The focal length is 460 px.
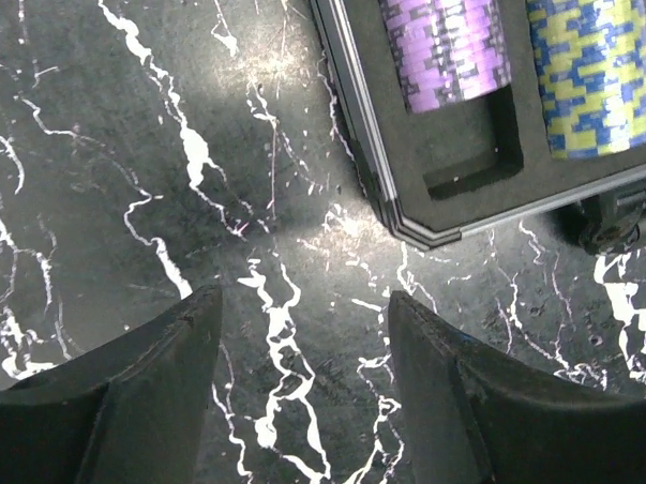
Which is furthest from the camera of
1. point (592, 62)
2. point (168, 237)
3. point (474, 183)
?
point (168, 237)

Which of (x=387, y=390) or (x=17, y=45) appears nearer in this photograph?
(x=17, y=45)

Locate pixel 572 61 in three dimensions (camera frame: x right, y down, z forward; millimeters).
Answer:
(88, -63, 164)

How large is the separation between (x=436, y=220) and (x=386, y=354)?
10.4cm

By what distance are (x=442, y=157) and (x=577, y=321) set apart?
144 mm

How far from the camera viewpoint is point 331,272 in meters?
0.245

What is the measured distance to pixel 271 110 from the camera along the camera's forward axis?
0.218m

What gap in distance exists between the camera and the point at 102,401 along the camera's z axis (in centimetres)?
6.4

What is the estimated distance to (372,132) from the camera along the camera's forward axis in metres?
0.175

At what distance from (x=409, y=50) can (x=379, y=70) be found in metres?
0.013

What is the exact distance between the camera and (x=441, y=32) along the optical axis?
0.153 m

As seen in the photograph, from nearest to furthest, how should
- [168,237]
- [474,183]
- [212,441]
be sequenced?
[474,183] → [168,237] → [212,441]

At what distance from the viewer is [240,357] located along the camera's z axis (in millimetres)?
253

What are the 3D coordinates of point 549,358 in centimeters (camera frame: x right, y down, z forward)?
(13.4, 6.9, 27.7)

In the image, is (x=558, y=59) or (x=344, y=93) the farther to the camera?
(x=344, y=93)

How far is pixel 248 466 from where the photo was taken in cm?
27.5

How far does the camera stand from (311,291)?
9.72 inches

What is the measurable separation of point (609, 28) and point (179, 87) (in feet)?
0.559

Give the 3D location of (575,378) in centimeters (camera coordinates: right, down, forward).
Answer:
(15.3, 8.3, 28.3)

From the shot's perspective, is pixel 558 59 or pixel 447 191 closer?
pixel 558 59

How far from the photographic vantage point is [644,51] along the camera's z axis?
0.533ft

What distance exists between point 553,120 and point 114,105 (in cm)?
18.7

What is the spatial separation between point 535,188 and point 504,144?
0.023 metres
